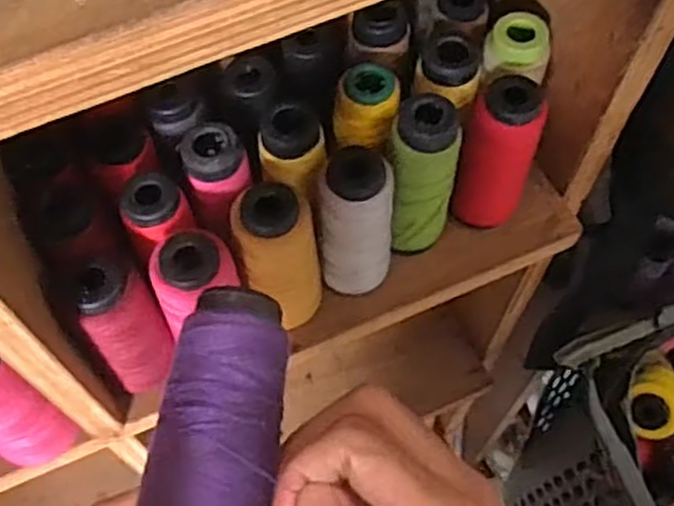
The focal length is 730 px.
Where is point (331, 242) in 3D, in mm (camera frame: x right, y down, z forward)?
(-3, -6, 421)

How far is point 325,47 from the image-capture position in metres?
0.431

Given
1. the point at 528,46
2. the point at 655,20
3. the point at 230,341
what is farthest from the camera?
the point at 528,46

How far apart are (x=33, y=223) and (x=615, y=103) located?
1.067 feet

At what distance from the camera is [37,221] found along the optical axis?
14.85 inches

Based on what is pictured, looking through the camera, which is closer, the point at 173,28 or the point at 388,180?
the point at 173,28

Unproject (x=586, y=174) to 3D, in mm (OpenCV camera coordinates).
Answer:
(160, -51, 488)

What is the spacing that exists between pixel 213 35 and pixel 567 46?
285 millimetres

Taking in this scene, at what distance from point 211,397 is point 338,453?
0.143 feet

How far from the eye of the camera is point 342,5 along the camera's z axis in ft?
0.724

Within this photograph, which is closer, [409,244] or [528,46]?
[528,46]

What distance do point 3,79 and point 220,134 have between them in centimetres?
19.7

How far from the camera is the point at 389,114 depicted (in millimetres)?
407

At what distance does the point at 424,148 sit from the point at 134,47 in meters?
0.221

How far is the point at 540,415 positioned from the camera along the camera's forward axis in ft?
2.359

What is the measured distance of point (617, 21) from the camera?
0.387 meters

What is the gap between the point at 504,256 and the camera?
486mm

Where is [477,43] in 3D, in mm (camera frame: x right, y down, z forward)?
(78, -117, 417)

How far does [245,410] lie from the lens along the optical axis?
235 mm

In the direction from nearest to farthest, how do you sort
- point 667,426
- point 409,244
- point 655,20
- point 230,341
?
1. point 230,341
2. point 655,20
3. point 409,244
4. point 667,426

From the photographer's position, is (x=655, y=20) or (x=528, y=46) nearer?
(x=655, y=20)

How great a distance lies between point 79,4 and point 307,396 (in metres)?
0.606

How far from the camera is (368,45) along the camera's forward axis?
42.8cm
